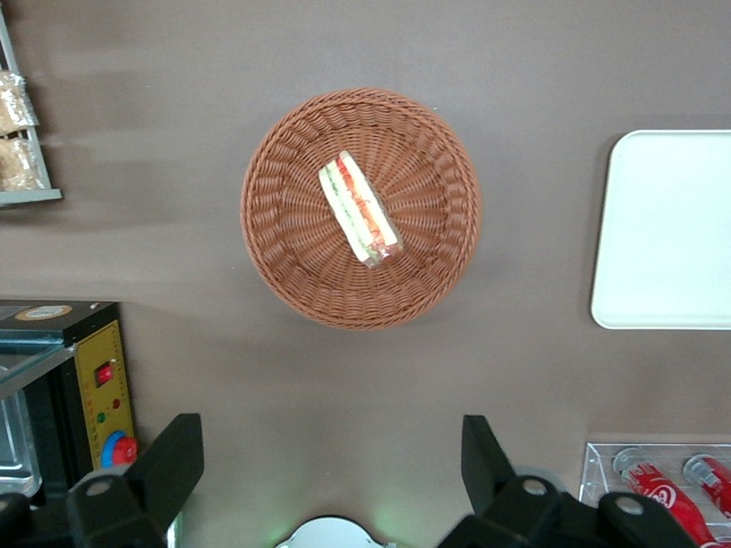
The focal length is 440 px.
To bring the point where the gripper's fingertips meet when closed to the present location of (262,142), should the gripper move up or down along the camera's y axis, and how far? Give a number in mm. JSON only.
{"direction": "up", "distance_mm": 215}

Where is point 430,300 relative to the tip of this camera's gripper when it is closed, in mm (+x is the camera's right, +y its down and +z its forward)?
(90, -26, 402)

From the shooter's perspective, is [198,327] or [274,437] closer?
[198,327]

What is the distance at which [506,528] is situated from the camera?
0.283 feet

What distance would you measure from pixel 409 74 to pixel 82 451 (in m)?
0.632

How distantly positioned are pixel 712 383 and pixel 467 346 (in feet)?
1.195

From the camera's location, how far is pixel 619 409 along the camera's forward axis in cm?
65.9

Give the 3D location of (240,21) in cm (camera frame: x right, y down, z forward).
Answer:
(-15.8, -31.8, 54.1)

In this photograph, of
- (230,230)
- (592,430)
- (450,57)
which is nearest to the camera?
(450,57)

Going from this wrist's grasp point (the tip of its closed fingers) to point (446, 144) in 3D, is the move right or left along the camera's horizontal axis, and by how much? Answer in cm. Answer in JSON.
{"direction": "right", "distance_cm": 10.2}

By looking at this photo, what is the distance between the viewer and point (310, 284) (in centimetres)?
59.9

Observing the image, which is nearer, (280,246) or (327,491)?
(280,246)

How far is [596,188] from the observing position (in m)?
0.580

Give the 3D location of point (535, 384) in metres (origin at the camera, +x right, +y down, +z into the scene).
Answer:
(0.246, 0.154, 0.653)

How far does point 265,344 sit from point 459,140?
38.5cm

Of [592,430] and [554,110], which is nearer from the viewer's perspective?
[554,110]

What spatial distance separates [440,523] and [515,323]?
14.10 inches

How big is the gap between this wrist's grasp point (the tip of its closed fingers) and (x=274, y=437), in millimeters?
572

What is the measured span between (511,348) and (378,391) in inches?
8.01

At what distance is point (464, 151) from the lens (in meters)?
0.516

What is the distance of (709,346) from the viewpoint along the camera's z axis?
63.1 centimetres

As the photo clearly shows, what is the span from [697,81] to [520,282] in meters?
0.324

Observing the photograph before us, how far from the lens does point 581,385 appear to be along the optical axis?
2.137 feet

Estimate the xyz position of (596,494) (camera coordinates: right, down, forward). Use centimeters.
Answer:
(36.0, 33.9, 69.4)

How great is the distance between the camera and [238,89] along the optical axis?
0.561m

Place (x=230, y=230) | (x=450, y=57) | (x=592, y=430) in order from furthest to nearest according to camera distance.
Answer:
(x=592, y=430) → (x=230, y=230) → (x=450, y=57)

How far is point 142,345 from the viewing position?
2.139ft
